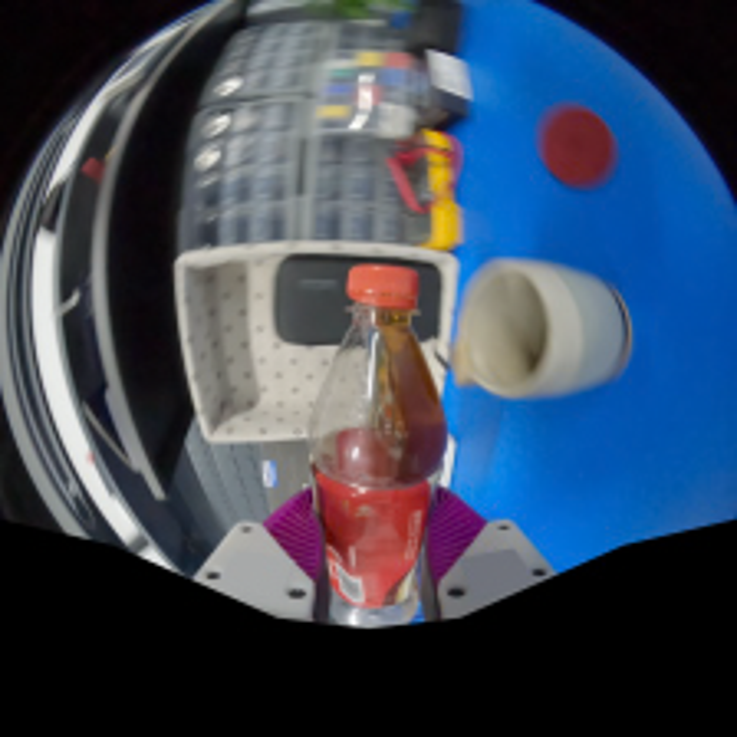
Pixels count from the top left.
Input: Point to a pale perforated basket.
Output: (258, 340)
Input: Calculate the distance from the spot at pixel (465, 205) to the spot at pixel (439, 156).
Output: Around 7.5 cm
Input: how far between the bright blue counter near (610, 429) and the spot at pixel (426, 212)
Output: Around 31.7 cm
